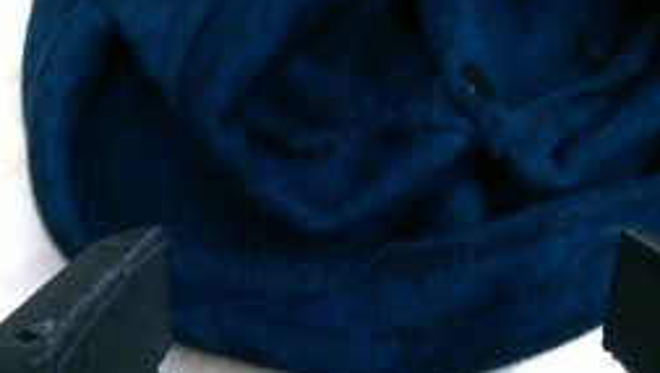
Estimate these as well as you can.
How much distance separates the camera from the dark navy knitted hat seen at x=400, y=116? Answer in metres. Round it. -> 0.15m
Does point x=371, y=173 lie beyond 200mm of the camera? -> no
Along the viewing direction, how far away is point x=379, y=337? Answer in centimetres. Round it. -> 14cm
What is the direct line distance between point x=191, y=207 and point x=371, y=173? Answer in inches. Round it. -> 2in
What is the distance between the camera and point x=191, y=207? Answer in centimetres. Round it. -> 14cm
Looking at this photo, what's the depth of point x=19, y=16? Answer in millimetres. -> 185mm
